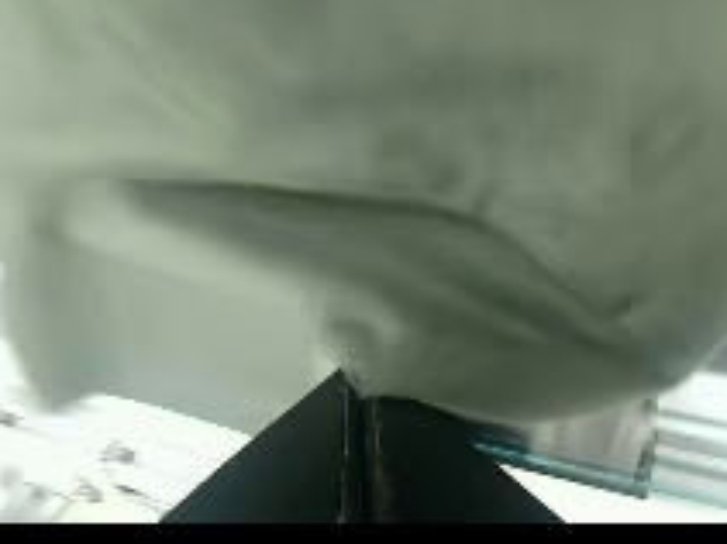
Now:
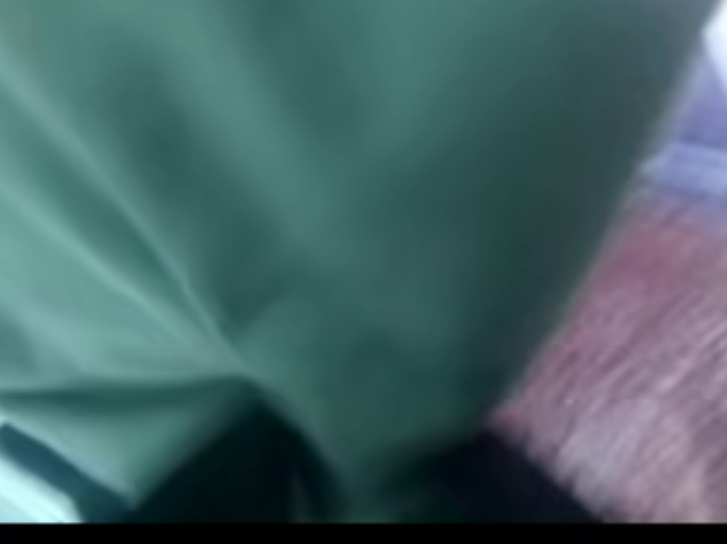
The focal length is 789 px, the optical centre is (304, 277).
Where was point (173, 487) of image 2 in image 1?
on the gripper
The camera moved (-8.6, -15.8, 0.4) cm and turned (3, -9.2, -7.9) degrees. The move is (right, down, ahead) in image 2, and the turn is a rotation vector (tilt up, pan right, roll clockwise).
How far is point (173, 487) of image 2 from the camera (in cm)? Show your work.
Same point in image 1: it moves with the camera, so can't triangulate
Depth by eye: about 10.9 cm
